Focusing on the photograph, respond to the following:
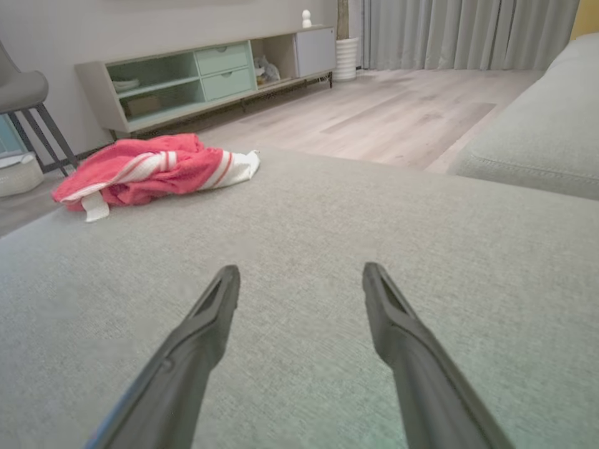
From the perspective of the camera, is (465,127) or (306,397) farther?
(465,127)

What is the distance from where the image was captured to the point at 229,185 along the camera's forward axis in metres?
0.368

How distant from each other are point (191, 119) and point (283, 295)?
264.5 cm

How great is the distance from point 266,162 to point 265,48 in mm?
2732

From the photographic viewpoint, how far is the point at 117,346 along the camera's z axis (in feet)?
0.614

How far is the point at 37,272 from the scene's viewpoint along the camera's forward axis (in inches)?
10.88

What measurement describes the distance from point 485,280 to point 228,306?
0.545 feet

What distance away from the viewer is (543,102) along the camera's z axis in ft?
2.010

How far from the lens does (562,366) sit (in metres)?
0.135

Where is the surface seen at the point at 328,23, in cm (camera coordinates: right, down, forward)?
(29.6, -206.4, 329.0)

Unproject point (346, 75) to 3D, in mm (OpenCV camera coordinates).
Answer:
(480, -1519, 3261)

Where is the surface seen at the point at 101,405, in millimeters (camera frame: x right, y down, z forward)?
(-109, 99, 157)

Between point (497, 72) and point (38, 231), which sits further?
point (497, 72)

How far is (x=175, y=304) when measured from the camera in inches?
8.20

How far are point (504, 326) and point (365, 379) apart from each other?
8.1 centimetres

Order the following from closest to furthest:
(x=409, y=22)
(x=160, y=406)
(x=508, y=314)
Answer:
1. (x=160, y=406)
2. (x=508, y=314)
3. (x=409, y=22)

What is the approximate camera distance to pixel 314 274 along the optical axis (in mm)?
211

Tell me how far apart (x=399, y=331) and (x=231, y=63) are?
95.04 inches

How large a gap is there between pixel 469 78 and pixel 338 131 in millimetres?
1723

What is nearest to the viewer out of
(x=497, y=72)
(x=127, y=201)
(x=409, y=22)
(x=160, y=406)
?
(x=160, y=406)

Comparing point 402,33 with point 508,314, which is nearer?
point 508,314

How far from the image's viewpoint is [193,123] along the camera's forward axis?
2.412 meters

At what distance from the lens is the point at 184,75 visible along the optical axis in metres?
2.097
